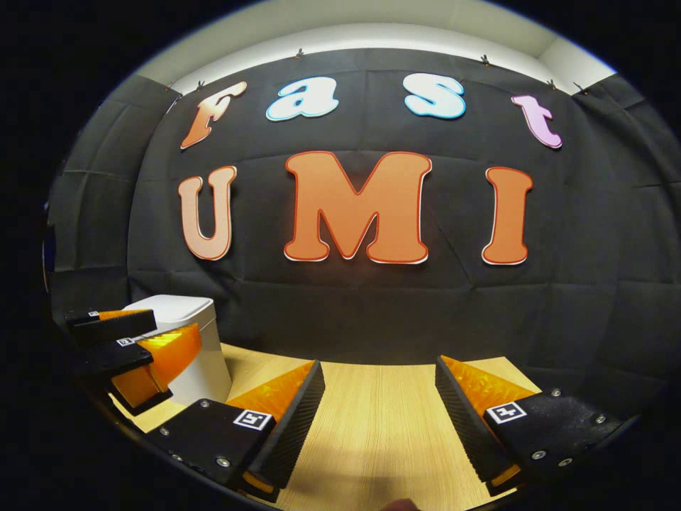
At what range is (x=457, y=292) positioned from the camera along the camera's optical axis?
0.56 m

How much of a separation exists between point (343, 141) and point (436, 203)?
31.5 cm

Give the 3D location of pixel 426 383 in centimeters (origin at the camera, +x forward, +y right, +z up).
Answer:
(51.9, 23.2, -41.4)

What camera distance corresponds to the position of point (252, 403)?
8.7 centimetres

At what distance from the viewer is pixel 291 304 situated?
0.66 meters

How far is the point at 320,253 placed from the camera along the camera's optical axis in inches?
23.85

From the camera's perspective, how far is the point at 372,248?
0.58m

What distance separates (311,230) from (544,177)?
2.415ft

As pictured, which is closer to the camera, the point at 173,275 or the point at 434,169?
the point at 434,169

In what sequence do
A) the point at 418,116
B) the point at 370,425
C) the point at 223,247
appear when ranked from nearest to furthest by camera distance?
the point at 370,425 → the point at 418,116 → the point at 223,247

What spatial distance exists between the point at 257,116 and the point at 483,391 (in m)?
0.88

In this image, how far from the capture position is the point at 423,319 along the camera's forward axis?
59.5 centimetres

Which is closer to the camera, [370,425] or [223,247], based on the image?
[370,425]

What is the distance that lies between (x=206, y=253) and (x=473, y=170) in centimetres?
85.5

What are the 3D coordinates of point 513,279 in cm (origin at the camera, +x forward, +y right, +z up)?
(52.5, 50.1, -7.7)

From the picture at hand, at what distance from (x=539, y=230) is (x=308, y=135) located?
751mm

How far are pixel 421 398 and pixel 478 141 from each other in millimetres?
814

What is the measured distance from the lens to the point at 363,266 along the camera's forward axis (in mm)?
596

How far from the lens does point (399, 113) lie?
51.6cm

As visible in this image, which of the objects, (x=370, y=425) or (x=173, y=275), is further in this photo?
(x=173, y=275)

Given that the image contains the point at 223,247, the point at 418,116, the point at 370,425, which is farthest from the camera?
the point at 223,247

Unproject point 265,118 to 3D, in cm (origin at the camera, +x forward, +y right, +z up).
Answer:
(59.2, -26.0, 50.0)

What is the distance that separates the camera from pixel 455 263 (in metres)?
0.55
